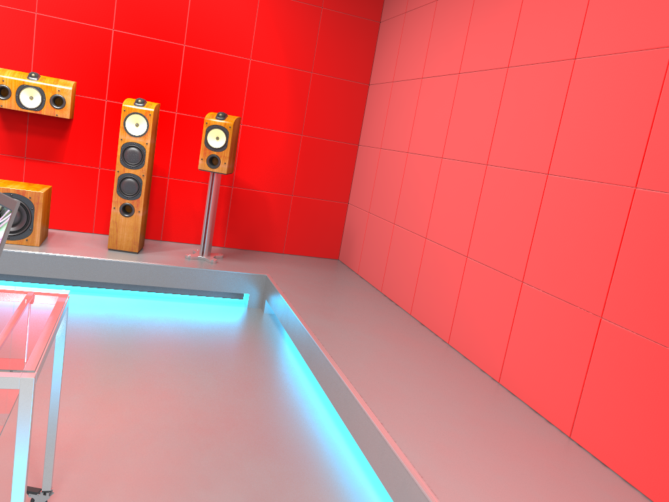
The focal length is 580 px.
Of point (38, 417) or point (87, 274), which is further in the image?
point (87, 274)

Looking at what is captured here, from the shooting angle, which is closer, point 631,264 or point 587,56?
point 631,264

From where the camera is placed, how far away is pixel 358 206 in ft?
15.6

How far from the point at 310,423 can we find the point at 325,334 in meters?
0.55

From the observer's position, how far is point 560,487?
75.0 inches

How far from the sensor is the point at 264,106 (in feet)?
15.1

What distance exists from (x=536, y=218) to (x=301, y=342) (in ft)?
4.44

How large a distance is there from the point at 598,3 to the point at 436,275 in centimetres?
163

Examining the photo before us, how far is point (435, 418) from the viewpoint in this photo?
2256mm

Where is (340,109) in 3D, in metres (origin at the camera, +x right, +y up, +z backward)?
(0.05, 1.17, -4.78)

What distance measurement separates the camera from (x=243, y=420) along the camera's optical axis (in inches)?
98.2

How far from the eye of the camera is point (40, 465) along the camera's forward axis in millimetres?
1955

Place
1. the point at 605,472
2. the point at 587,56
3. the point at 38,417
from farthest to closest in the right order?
the point at 587,56
the point at 38,417
the point at 605,472

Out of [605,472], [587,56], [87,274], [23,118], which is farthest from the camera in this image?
[23,118]

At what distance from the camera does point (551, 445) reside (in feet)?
7.22

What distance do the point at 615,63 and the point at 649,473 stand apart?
1515mm

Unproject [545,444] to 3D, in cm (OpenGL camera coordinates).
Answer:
(80, -73, -220)

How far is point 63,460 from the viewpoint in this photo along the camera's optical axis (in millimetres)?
2003

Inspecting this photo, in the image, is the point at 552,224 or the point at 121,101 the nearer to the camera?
the point at 552,224

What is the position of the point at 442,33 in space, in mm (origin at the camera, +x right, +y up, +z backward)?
(686, 1381, -3673)

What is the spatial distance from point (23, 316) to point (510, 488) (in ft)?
4.95

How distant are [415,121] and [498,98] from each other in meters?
0.95

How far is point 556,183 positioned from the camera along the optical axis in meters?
2.52
